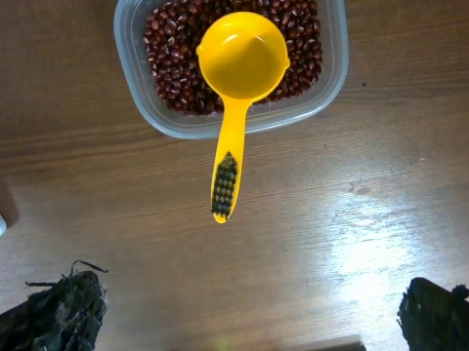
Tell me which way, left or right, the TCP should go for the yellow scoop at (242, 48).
The answer is left.

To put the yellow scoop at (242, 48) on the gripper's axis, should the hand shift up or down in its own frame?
The gripper should go up.

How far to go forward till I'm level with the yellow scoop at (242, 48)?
7.2 in forward.

